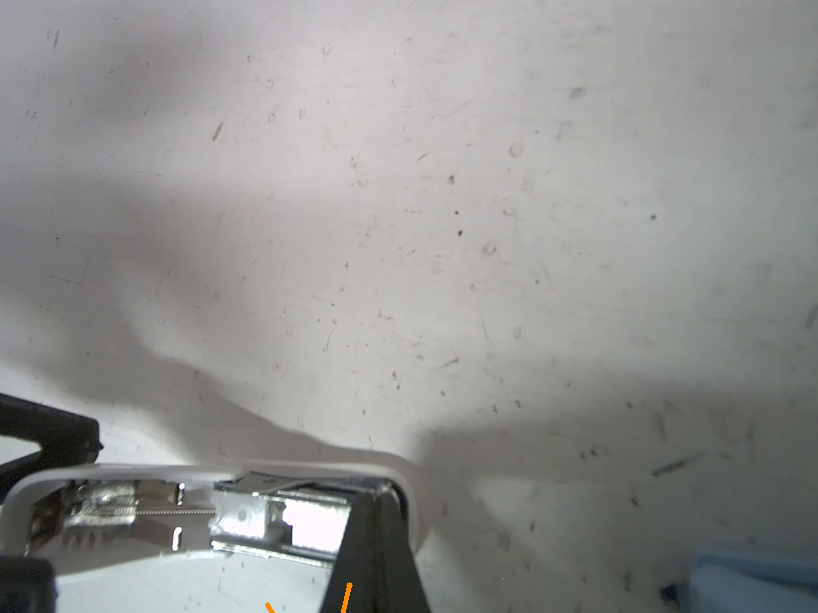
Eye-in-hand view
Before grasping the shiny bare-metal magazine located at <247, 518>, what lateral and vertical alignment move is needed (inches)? 1.4 left and 0.6 down
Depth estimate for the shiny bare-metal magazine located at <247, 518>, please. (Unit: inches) 4.3
